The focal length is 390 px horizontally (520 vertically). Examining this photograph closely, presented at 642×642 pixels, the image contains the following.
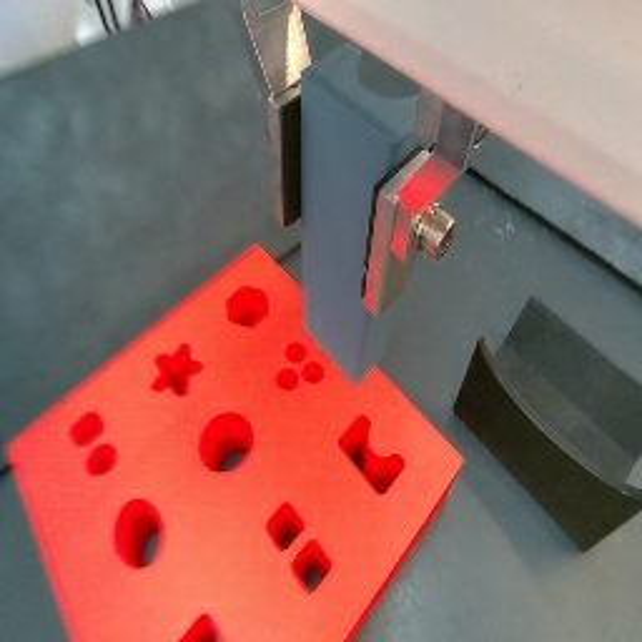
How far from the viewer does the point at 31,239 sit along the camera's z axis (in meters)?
0.32

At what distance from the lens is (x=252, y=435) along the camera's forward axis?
288 mm

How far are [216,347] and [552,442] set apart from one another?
0.25 meters

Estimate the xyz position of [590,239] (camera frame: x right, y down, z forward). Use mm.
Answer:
(298, -68, 418)

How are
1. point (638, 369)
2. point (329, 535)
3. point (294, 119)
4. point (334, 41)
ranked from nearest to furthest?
point (294, 119) < point (329, 535) < point (638, 369) < point (334, 41)

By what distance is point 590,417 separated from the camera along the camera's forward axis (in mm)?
326

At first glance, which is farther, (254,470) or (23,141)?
(23,141)

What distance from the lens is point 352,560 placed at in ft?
0.78

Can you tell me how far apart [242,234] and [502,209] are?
310 millimetres

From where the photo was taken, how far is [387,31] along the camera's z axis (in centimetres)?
7.8

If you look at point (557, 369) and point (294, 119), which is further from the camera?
point (557, 369)

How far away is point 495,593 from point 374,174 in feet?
0.84

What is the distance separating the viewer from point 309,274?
17.4cm

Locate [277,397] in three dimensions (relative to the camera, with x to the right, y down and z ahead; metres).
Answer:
(-0.027, 0.041, 0.294)

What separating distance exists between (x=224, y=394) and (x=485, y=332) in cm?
25.2

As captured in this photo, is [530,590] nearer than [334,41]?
Yes

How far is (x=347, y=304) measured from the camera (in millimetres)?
164

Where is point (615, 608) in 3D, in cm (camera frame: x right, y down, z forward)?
(20.6, 14.5, 26.6)

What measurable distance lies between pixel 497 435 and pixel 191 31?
0.39m

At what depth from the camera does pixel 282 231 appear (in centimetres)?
42.6

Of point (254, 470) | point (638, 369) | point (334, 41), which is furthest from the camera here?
point (334, 41)

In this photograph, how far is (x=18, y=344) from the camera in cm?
32.3

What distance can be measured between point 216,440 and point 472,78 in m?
0.27
